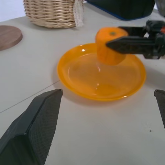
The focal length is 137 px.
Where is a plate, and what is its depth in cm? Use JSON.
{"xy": [72, 70], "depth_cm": 29.7}
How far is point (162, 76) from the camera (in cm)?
31.0
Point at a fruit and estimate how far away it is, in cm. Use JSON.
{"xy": [106, 55], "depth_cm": 23.9}
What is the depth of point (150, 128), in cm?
21.5
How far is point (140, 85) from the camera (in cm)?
26.1
